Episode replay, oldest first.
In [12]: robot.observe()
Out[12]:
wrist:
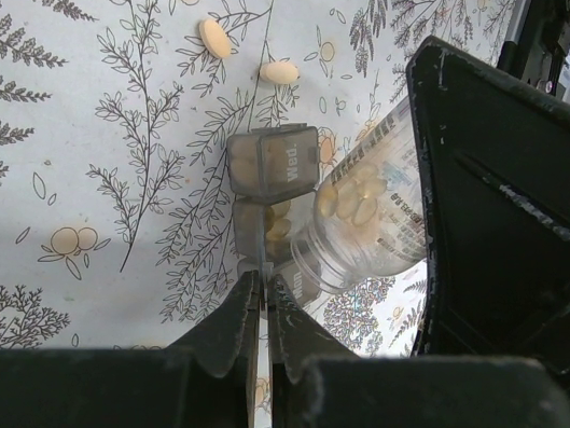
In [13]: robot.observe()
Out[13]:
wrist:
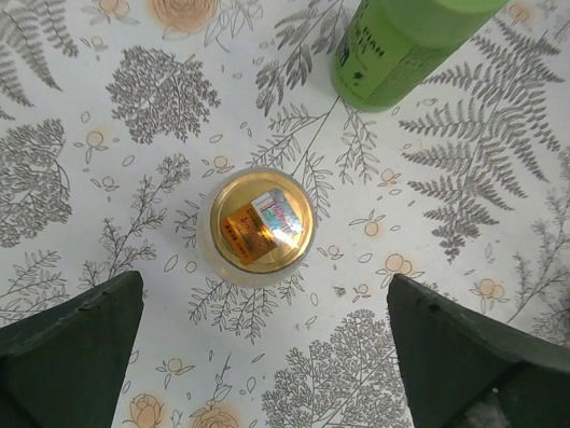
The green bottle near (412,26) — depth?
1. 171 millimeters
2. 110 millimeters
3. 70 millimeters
1
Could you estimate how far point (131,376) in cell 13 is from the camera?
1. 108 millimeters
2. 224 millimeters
2
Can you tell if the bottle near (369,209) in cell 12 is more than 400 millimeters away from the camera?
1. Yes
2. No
2
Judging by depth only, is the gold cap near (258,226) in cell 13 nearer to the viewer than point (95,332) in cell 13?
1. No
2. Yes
1
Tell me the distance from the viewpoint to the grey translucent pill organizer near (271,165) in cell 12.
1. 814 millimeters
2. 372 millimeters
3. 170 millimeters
3
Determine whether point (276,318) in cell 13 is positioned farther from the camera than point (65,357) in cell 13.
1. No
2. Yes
2
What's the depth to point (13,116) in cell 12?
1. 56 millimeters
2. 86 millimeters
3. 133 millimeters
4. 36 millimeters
3
